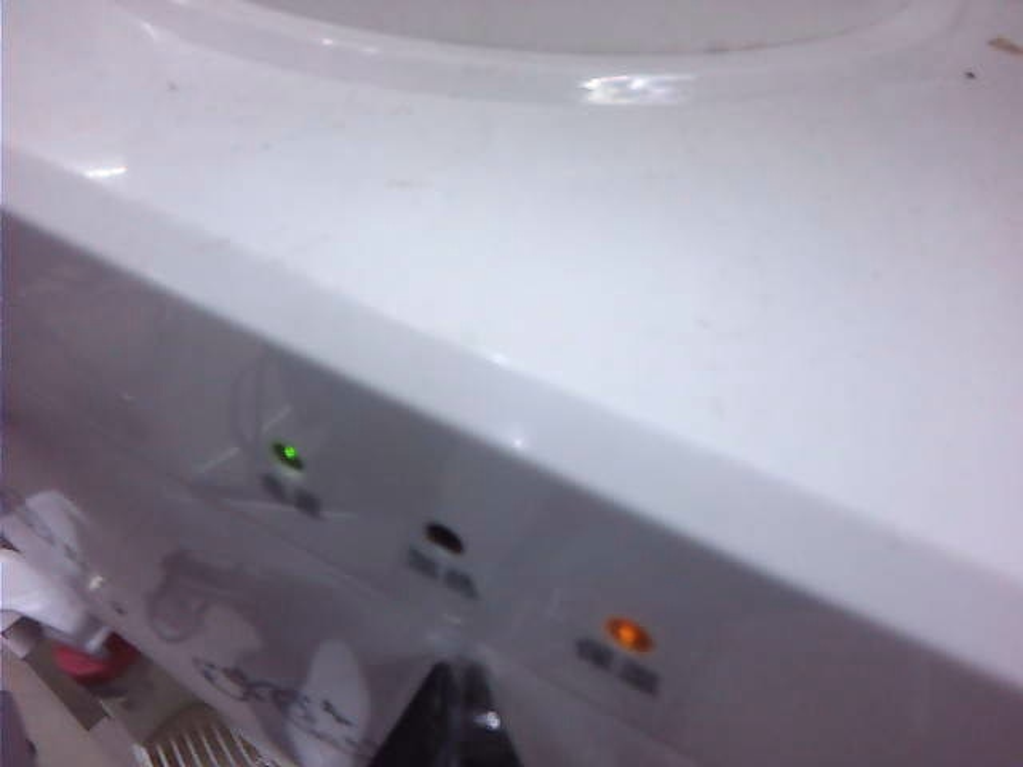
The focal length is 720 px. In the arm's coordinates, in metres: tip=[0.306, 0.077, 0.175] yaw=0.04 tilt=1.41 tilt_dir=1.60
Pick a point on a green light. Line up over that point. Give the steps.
Green light: at (286, 456)
Going straight down, the gripper lands at: (452, 664)
Error right in the image ≈ -0.022 m
Error up in the image ≈ 0.017 m
Image right, in the arm's axes = (cos(yaw), sin(yaw)) = (cos(0.04), sin(0.04)) = (0.999, 0.040)
Image up, in the arm's axes = (-sin(yaw), cos(yaw)) = (-0.040, 0.999)
Move = error right * image right + error up * image up = -0.022 * (0.999, 0.040) + 0.017 * (-0.040, 0.999) = (-0.023, 0.016) m
Target = tip + move = (0.306, 0.077) + (-0.023, 0.016) = (0.283, 0.093) m
Distance to move = sqrt((-0.023)^2 + 0.016^2) = 0.028 m
Already lined up (within 0.02 m)? 0.028 >= 0.02, so no
